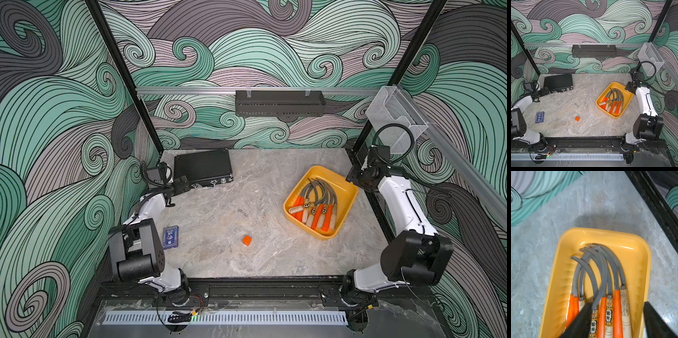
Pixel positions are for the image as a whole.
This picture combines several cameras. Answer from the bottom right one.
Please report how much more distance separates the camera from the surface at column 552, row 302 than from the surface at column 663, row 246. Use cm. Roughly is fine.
I'd say 6 cm.

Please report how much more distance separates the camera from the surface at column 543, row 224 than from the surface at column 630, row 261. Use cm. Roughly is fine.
I'd say 15 cm.

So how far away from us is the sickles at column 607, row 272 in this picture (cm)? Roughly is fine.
It's roughly 28 cm from the lens.

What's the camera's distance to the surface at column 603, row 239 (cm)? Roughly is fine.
I'd estimate 29 cm.

